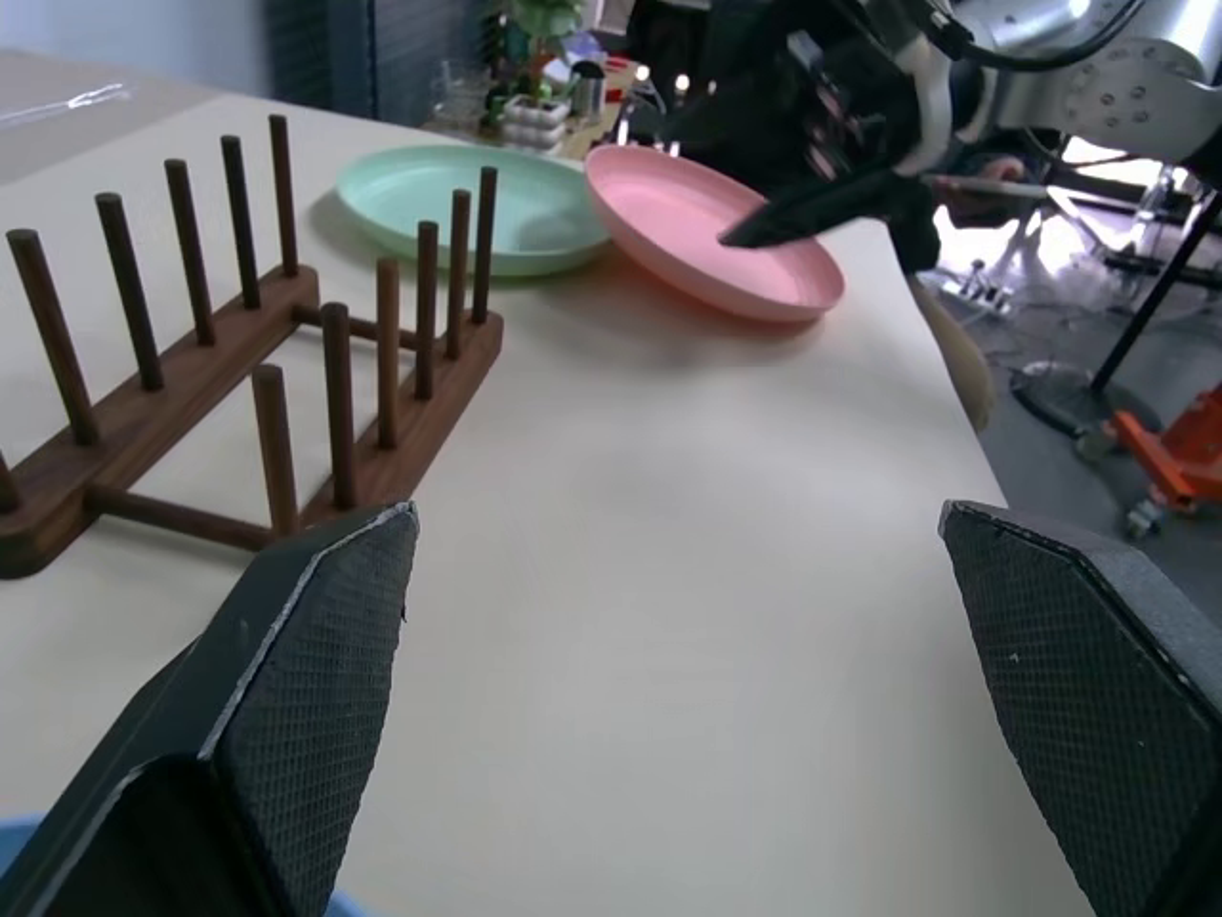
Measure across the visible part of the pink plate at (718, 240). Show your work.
Actual span ≈ 18.6 cm
Edge pixels: (587, 175), (837, 299)
Apparent span = √((837 - 587)² + (299 - 175)²) = 279 px
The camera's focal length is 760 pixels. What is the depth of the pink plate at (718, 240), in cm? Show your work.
Depth = focal length · actual span / apparent span = 760 · 18.6 / 279 = 50.7 cm
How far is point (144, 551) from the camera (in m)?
0.26
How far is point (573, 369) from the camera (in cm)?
39.5
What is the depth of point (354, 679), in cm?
8.0
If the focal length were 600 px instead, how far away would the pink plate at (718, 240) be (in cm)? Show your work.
Depth = focal length · actual span / apparent span = 600 · 18.6 / 279 = 40.0 cm
